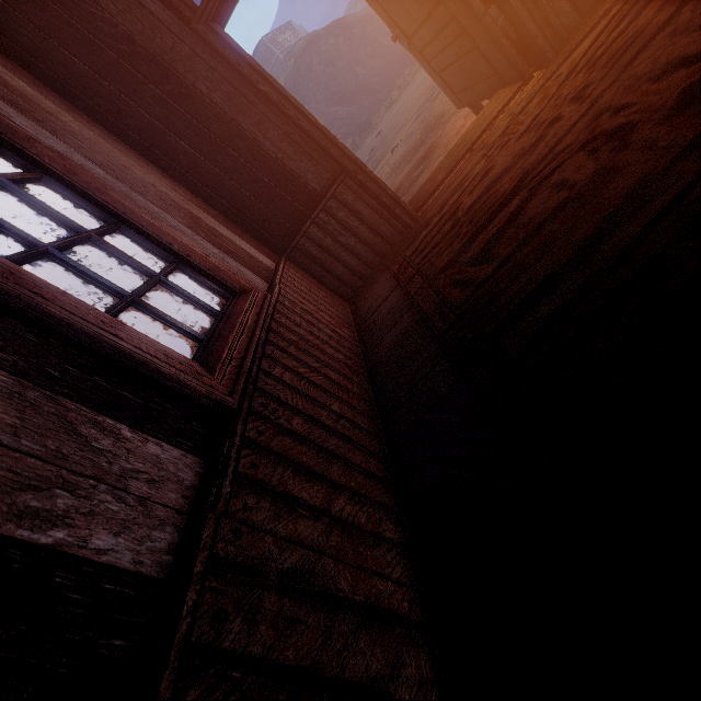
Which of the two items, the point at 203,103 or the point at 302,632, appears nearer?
the point at 302,632

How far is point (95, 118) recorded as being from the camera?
2.83 metres

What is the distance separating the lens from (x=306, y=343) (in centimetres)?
221

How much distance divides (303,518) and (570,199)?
1.87 metres

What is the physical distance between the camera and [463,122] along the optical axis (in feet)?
24.5

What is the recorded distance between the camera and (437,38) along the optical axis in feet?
11.5

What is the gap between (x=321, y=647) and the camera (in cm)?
86

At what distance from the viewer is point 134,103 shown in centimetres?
281

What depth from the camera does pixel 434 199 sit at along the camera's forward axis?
3402 mm

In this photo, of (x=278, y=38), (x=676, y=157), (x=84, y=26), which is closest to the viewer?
(x=676, y=157)

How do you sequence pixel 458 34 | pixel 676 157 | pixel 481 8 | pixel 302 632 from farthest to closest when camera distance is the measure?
pixel 458 34
pixel 481 8
pixel 676 157
pixel 302 632

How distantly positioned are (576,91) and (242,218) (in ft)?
8.91

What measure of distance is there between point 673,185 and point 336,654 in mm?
1877

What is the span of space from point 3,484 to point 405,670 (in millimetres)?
1084

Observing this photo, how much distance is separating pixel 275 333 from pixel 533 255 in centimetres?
141

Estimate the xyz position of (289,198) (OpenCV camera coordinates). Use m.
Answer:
(-0.56, -1.40, 3.25)

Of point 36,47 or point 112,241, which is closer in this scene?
point 112,241

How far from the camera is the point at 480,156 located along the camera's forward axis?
119 inches

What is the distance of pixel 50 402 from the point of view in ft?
3.00

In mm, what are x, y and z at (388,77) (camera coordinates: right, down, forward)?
(3019, -21831, 28000)

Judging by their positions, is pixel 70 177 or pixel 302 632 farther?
pixel 70 177

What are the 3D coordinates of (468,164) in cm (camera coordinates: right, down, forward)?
(105, -166, 314)

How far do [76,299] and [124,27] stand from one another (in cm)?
276
